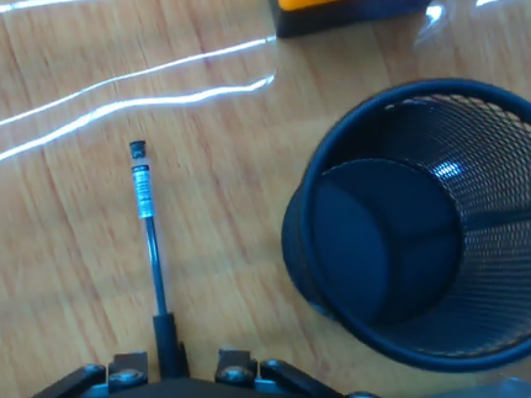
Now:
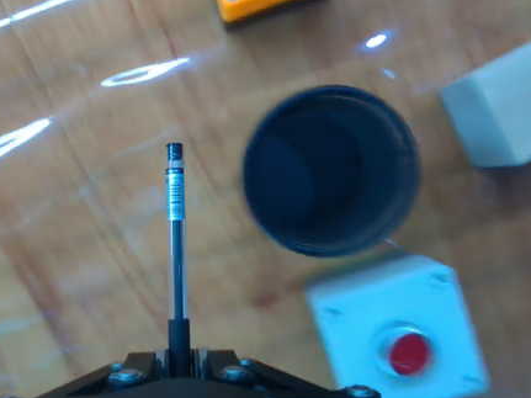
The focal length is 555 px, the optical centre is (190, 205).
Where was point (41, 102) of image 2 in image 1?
[17, 102]
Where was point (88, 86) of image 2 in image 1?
[83, 88]
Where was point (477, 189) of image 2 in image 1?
out of view
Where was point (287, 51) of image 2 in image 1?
[361, 72]
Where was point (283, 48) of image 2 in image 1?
[356, 68]
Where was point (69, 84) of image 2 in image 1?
[59, 82]
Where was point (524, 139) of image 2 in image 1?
out of view
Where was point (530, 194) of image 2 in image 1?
out of view
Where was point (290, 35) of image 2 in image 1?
[366, 51]
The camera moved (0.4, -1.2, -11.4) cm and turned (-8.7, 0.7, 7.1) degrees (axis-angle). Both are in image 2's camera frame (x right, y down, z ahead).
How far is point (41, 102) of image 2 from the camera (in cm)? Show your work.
Match in image 1: (17, 102)
Lens distortion: small
Without the rotation = (17, 102) rotated by (8.7, -0.7, -7.1) degrees = (-14, 35)
Parallax in y = 35 - 102 = -67 px
Pixels from centre = 35 - 205 = -170 px
Depth = (focal length * move down - pixels from centre * move ahead) / parallax = (555 * (-1.2) - (-170) * (-11.4)) / (-67) = (-666 - 1938) / (-67) = -2604 / (-67) = 38.9 cm
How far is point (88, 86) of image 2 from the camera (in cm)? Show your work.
Match in image 1: (83, 88)
Lens distortion: small
Without the rotation = (83, 88) rotated by (8.7, -0.7, -7.1) degrees = (51, 12)
Parallax in y = 12 - 86 = -74 px
Pixels from centre = 12 - 205 = -193 px
Depth = (focal length * move down - pixels from centre * move ahead) / parallax = (555 * (-1.2) - (-193) * (-11.4)) / (-74) = (-666 - 2200.2) / (-74) = -2866.2 / (-74) = 38.7 cm
